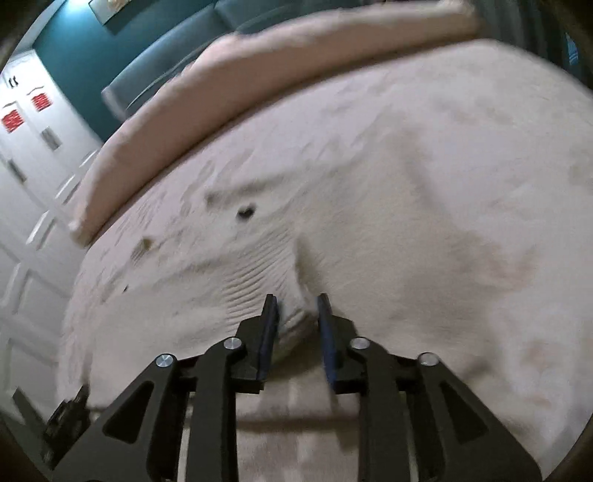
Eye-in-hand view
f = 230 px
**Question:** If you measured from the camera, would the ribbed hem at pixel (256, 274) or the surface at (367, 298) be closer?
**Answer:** The surface at (367, 298).

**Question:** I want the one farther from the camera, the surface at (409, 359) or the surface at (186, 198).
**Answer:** The surface at (186, 198).

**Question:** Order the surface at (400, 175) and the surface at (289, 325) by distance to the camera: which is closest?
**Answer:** The surface at (289, 325).

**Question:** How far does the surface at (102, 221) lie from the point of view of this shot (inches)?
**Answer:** About 20.5 in.

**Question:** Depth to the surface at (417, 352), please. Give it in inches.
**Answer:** About 3.5 in.

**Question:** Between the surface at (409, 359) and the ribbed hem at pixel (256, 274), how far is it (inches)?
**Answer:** About 4.3 in.

